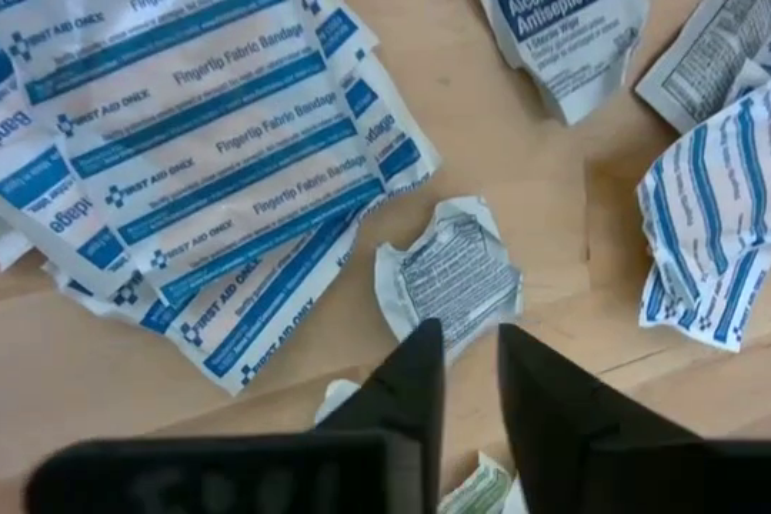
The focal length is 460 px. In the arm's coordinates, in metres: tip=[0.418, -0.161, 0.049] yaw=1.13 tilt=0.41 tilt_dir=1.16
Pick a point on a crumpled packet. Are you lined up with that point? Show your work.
Crumpled packet: at (447, 276)
Spot straight below the gripper: (437, 305)
Offset right in the image ~ 0.003 m
Offset up in the image ~ 0.008 m
Image right, in the arm's axes = (cos(yaw), sin(yaw)) = (cos(1.13), sin(1.13)) = (0.427, 0.904)
Image up, in the arm's axes = (-sin(yaw), cos(yaw)) = (-0.904, 0.427)
Move = offset right * image right + offset up * image up = 0.003 * (0.427, 0.904) + 0.008 * (-0.904, 0.427) = (-0.006, 0.006) m
Goal = tip + move = (0.418, -0.161) + (-0.006, 0.006) = (0.412, -0.155) m
Length of the move = sqrt((-0.006)**2 + 0.006**2) = 0.008 m
Lined up (within 0.02 m)? 0.008 < 0.02, so yes
